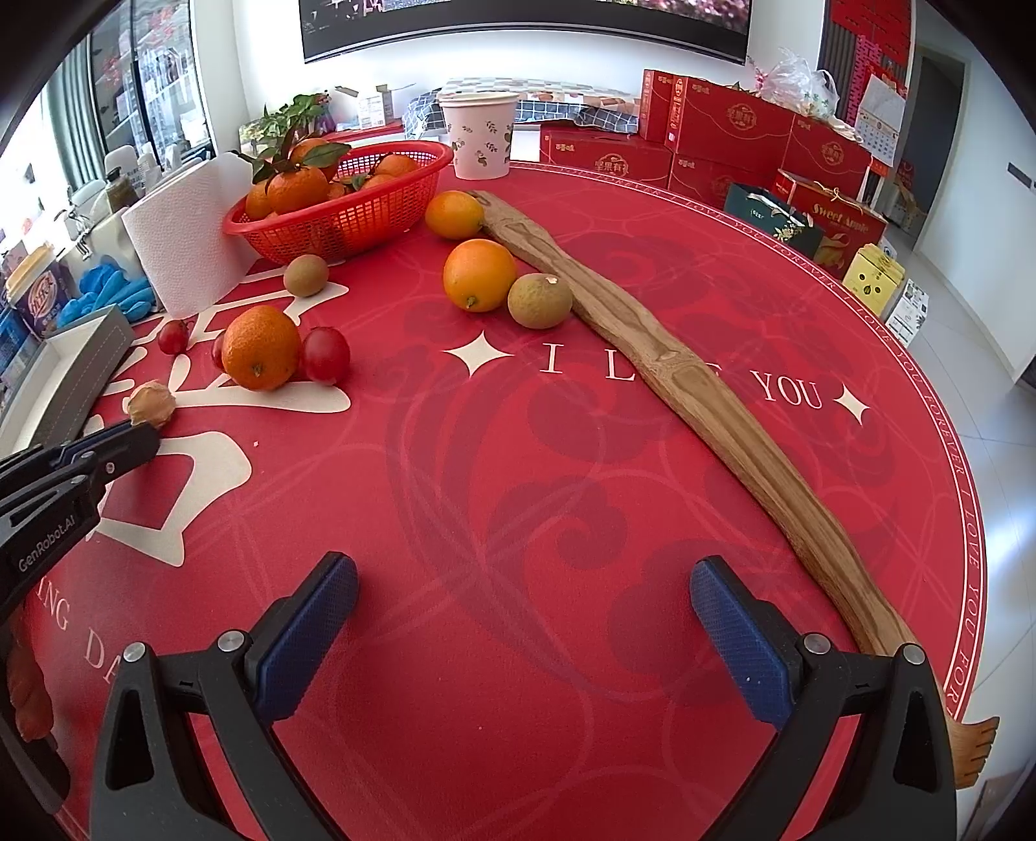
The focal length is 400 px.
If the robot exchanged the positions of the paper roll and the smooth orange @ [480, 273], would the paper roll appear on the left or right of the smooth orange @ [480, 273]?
right
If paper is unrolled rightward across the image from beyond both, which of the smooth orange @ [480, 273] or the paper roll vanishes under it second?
the smooth orange
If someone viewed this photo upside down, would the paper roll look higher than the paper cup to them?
yes
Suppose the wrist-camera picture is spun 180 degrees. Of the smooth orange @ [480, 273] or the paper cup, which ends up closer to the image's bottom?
the paper cup
